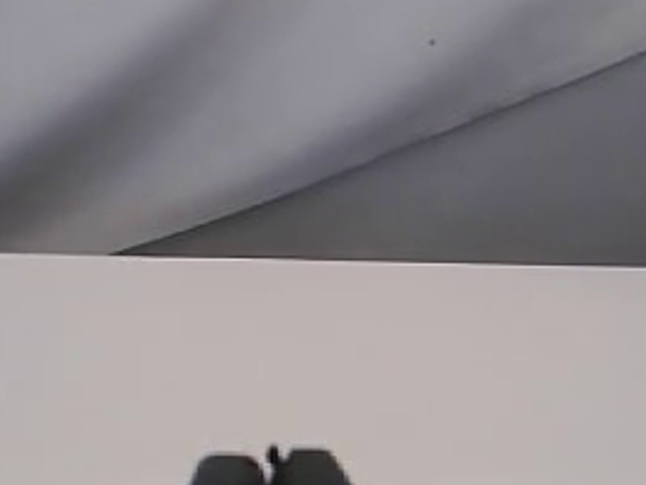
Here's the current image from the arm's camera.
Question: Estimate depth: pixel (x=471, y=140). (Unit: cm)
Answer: About 96.5 cm from the camera.

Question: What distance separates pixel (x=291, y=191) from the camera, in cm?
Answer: It's roughly 95.2 cm from the lens.

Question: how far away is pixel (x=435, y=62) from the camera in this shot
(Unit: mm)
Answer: 933 mm, roughly.

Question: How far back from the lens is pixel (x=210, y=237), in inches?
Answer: I'd estimate 37.7 in.

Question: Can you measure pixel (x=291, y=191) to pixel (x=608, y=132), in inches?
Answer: Somewhere around 10.2 in.

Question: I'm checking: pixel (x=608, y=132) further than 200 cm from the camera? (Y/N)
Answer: N

